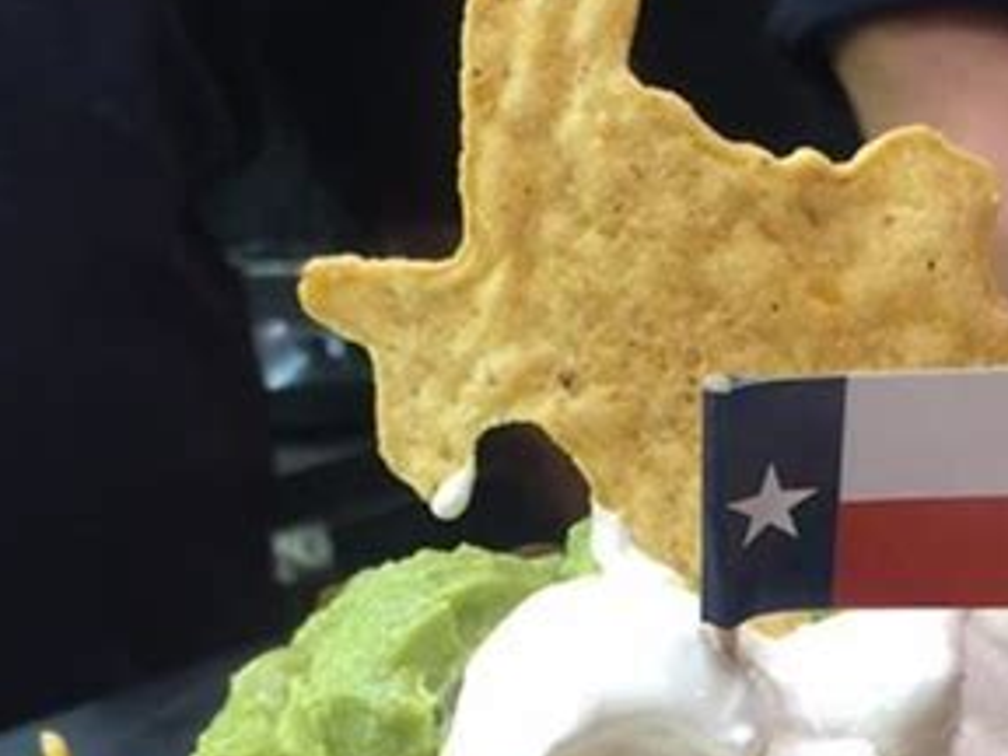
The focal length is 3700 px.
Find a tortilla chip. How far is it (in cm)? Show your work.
Location: (645, 246)
Edge pixels: (309, 267), (995, 288)
Size in the image = sqrt((995 - 309)^2 + (288 - 267)^2) = 686 px
Physical size: about 5.8 cm
Depth = focal length * physical size / size in the image = 3700 * 5.8 / 686 = 31.3 cm
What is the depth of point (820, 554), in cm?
29.2
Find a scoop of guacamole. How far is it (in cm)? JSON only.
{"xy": [358, 743], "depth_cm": 31.4}
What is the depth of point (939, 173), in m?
0.319
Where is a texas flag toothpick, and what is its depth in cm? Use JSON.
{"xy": [911, 488], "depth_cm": 29.1}
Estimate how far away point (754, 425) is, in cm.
28.3
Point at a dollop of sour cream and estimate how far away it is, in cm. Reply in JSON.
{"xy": [768, 726], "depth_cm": 30.3}
